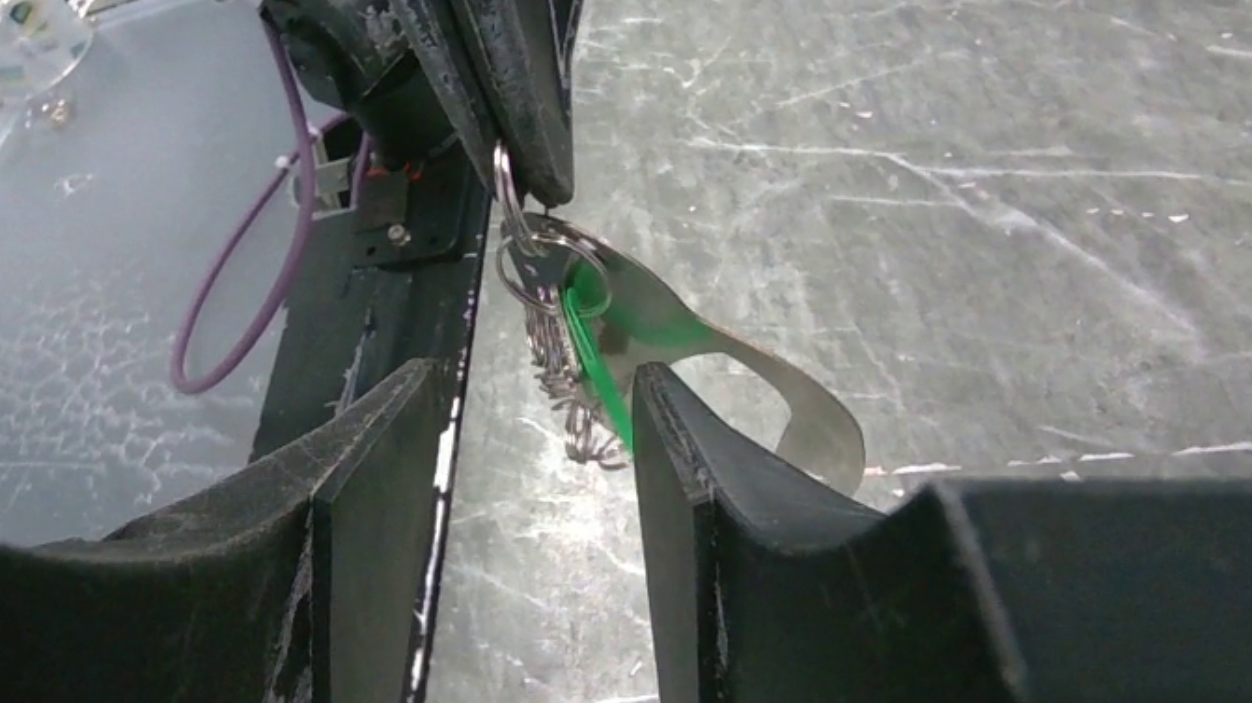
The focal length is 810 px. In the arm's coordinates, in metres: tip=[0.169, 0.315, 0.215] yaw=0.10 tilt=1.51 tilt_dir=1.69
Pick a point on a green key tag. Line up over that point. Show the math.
Green key tag: pixel (573, 304)
Spot straight below the gripper: (725, 635)
Offset right in the picture ≈ 0.007 m (measured in the arm's xy plane; from this camera angle, the point appears left of the landing spot)
Offset up in the picture ≈ 0.014 m
Picture right, in the arm's axes = (cos(yaw), sin(yaw)) = (cos(0.10), sin(0.10)) = (0.995, 0.100)
Picture up, in the arm's axes = (-sin(yaw), cos(yaw)) = (-0.100, 0.995)
Move = offset right × picture right + offset up × picture up = 0.007 × (0.995, 0.100) + 0.014 × (-0.100, 0.995) = (0.006, 0.015) m
Target = tip + move = (0.169, 0.315) + (0.006, 0.015) = (0.175, 0.330) m
Length of the move = √(0.006² + 0.015²) = 0.016 m
Lined up already (within 0.02 m)? 0.016 < 0.02, so yes
